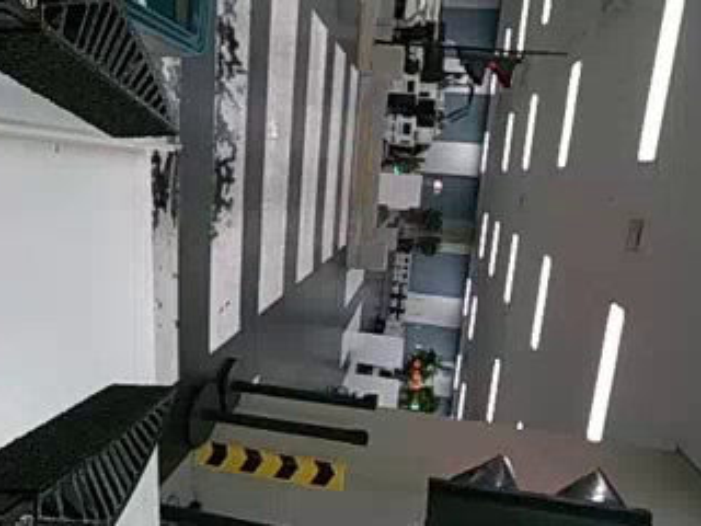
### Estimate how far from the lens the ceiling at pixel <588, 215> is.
approximately 191.3 inches

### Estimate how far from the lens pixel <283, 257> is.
approximately 145.1 inches

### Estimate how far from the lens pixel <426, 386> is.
approximately 420.4 inches

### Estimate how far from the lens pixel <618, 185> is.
approximately 163.2 inches

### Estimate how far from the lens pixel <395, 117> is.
approximately 344.5 inches

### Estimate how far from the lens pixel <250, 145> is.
approximately 109.5 inches

